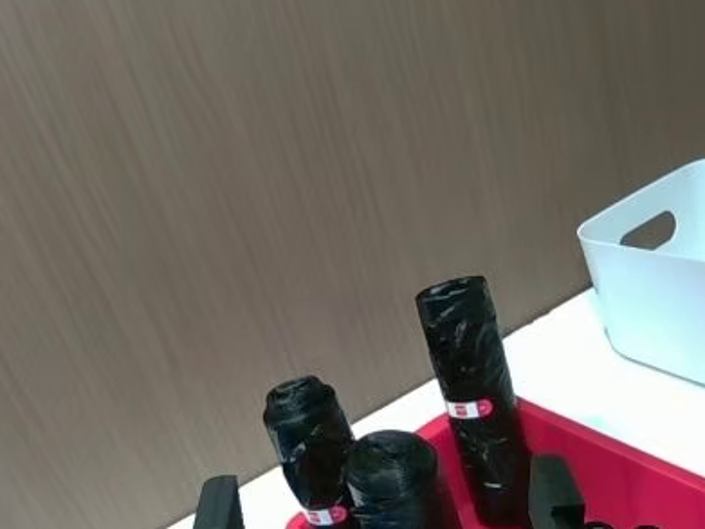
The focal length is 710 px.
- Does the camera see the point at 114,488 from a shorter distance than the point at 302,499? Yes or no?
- no
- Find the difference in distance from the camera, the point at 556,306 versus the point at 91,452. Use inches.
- It's 7.1 inches farther away.
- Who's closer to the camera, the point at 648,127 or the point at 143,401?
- Pretty sure it's the point at 143,401.
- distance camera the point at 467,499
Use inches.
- It's roughly 19.2 inches from the lens.
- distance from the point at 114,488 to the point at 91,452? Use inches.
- Around 1.5 inches, point to point.
